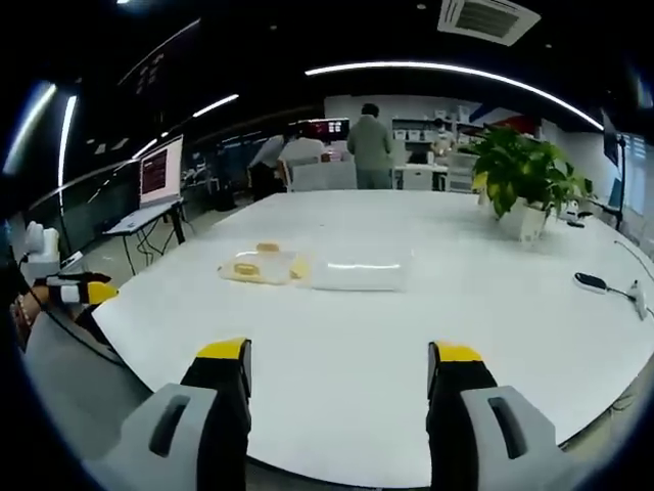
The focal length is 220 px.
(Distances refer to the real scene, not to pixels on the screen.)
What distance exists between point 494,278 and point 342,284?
0.292 meters

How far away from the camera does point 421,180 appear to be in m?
2.807

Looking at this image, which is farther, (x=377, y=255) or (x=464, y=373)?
(x=377, y=255)

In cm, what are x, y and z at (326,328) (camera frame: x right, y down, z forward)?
(-1.1, 10.9, 27.9)

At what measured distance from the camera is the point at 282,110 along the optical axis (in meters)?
4.648

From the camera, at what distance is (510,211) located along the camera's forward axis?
0.444 metres

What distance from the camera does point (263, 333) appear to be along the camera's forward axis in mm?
273

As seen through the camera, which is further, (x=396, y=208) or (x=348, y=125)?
(x=348, y=125)

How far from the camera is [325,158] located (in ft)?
7.534

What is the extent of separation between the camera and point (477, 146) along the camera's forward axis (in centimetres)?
47.6

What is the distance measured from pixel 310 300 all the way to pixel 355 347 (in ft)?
0.394

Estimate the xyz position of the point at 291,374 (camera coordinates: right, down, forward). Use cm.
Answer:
(-4.9, 14.3, 21.2)

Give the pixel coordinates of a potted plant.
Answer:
(523, 182)

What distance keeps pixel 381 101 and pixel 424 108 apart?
1.167 metres

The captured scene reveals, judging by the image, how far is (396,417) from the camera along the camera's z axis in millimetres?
153

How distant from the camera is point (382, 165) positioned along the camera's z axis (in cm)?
248.8

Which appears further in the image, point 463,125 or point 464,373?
point 463,125

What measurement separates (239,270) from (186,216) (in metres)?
5.255

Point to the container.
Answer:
(261, 268)
